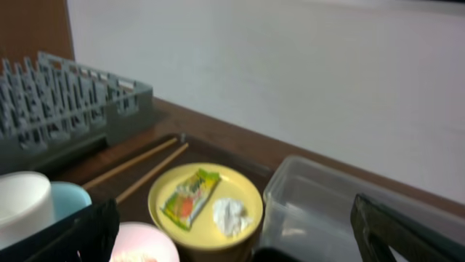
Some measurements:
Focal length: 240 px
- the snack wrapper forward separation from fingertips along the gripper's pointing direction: 218 millimeters.
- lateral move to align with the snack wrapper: Left: 76 millimeters.
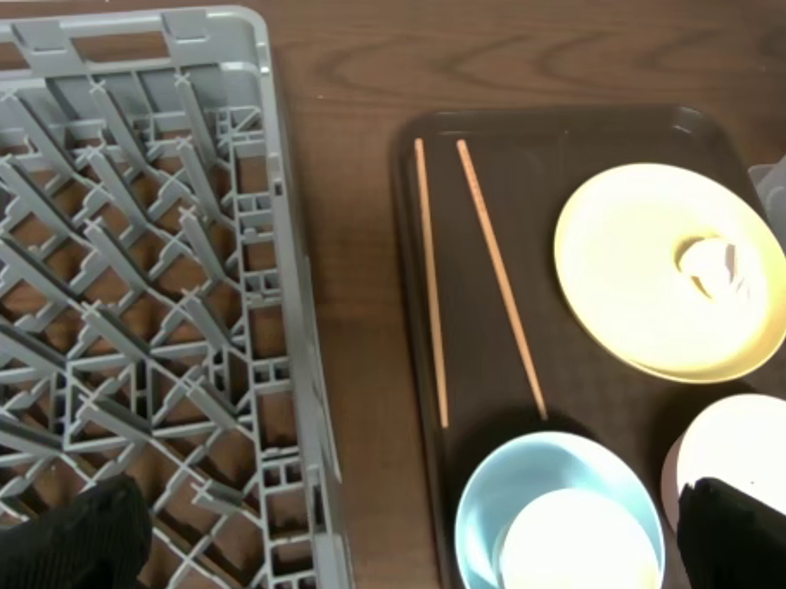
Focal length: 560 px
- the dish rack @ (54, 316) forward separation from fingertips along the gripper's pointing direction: 271 millimeters.
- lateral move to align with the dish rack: Left: 245 millimeters.
